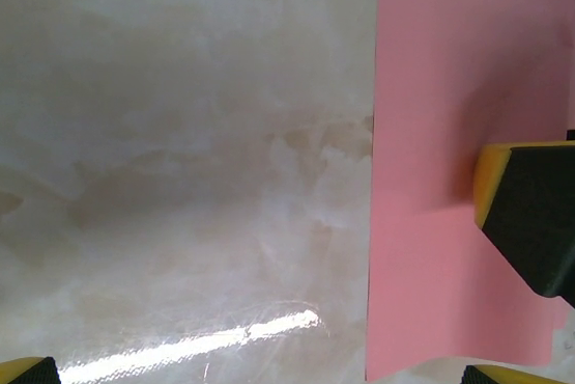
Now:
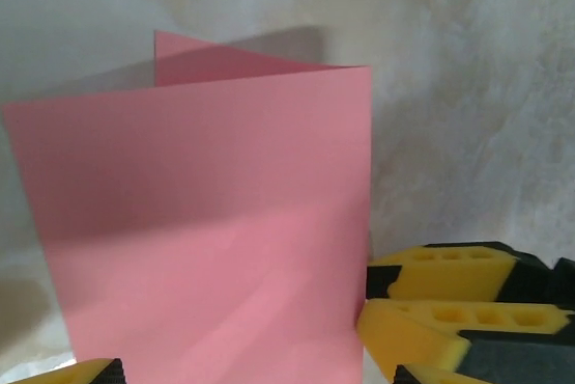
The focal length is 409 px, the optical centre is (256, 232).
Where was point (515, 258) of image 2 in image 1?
out of view
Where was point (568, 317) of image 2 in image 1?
out of view
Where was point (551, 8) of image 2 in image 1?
out of view
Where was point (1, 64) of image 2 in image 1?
out of view
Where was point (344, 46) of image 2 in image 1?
out of view
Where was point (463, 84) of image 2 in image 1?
out of view
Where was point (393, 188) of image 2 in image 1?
out of view
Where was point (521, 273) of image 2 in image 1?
out of view
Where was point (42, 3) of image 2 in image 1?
out of view
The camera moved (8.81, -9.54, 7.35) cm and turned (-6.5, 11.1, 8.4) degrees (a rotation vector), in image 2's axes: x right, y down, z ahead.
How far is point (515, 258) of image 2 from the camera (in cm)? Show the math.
Match in image 1: out of view, so can't triangulate
Depth by eye ≈ 17.1 cm
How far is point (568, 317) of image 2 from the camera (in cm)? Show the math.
Match in image 1: out of view, so can't triangulate
Depth by eye ≈ 12.7 cm
